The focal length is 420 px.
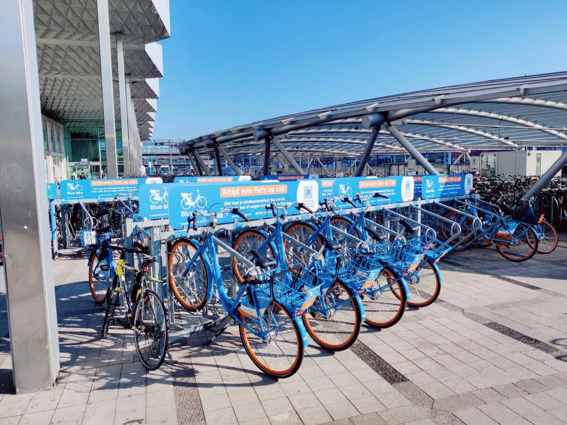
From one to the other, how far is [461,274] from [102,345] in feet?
17.5

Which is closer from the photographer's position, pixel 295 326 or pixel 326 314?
pixel 295 326

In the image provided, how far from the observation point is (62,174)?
3756 centimetres

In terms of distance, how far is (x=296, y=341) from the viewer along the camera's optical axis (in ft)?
10.8

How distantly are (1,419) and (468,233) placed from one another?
799 centimetres

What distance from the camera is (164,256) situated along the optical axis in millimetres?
4277

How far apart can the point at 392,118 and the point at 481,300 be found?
6834 millimetres

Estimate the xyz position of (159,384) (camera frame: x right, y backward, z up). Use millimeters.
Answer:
(-1015, -3398, -1410)

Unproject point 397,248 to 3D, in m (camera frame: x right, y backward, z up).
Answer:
(1.25, -4.54, -0.40)

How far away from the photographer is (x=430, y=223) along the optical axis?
8.45 metres

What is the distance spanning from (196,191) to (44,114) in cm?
3561

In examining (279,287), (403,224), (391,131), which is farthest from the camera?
(391,131)

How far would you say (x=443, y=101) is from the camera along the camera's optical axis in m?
9.29

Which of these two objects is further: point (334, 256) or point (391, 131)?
point (391, 131)

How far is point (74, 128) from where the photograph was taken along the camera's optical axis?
4766 cm

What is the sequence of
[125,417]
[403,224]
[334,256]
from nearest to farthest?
1. [125,417]
2. [334,256]
3. [403,224]

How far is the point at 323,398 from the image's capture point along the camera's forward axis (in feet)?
10.3

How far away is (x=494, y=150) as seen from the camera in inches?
1231

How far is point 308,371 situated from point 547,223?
254 inches

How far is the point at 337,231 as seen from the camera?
5.35 metres

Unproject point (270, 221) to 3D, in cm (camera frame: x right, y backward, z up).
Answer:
(-15, -505, -11)

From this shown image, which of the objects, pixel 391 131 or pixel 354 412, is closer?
pixel 354 412

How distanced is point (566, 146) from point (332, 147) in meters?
14.0
